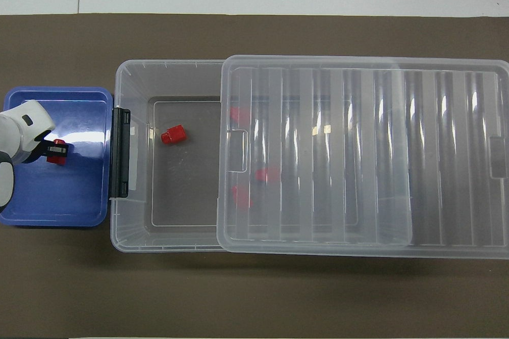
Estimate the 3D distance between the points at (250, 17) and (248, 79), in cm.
28.3
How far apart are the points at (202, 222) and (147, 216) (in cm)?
13.2
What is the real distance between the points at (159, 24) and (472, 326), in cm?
104.5
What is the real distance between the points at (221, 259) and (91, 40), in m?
0.638
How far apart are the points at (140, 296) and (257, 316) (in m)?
0.279
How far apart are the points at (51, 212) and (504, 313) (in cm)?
109.5
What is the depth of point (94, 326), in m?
0.813
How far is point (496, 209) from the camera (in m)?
0.664
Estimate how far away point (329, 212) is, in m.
0.663
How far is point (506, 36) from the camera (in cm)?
88.9
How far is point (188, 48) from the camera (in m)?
0.890
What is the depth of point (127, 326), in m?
0.814
